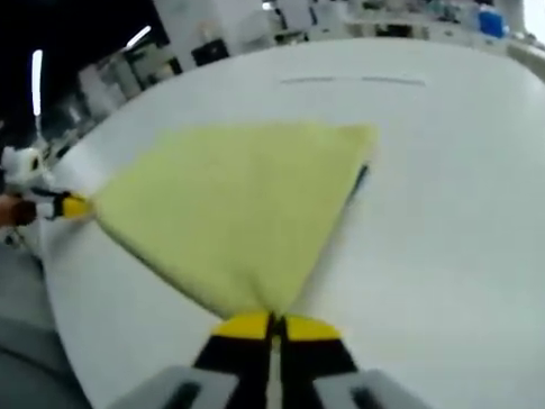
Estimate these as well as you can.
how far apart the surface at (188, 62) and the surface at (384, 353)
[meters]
3.554 meters

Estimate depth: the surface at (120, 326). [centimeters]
14.7 centimeters

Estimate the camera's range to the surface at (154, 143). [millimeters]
421 millimeters

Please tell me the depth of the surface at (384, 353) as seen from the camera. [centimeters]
9.5 centimeters

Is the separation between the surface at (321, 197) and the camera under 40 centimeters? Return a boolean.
true

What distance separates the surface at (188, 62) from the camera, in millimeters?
2710 millimeters

